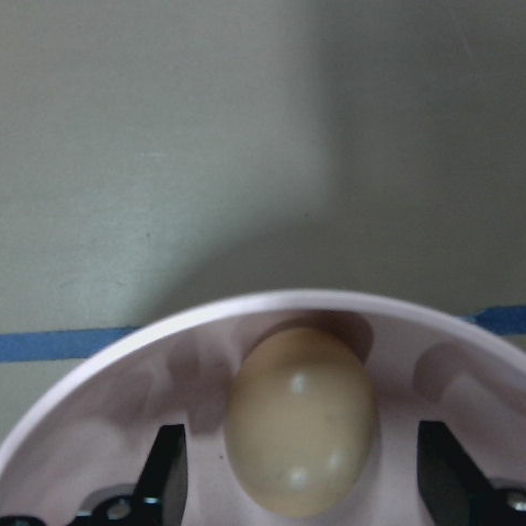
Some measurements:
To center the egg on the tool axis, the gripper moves 2 millimetres to the left and 17 millimetres up.
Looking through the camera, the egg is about 136 millimetres away.
